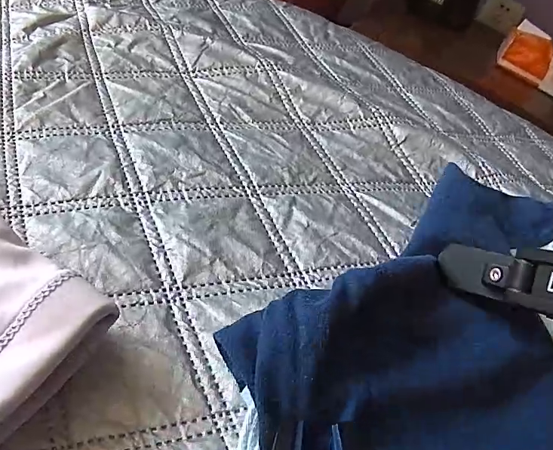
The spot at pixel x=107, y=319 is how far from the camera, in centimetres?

15

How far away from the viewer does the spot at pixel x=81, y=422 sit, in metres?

0.14

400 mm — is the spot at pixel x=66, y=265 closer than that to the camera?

Yes.

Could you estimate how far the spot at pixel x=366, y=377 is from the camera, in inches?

6

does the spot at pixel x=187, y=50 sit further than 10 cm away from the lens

Yes.

